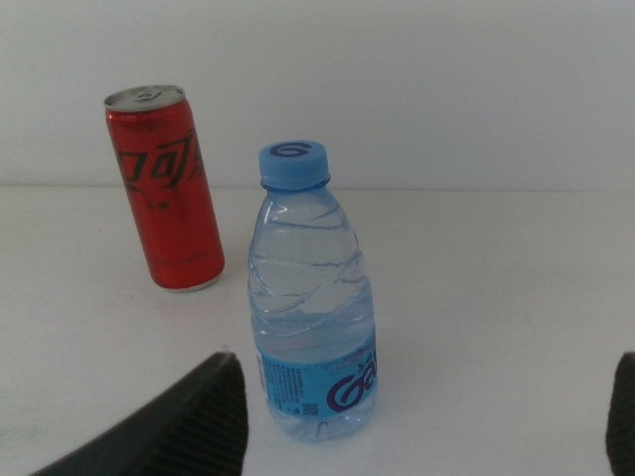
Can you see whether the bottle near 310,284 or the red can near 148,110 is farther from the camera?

The red can

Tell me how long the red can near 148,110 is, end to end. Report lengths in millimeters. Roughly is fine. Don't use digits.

One hundred fifty-seven millimetres

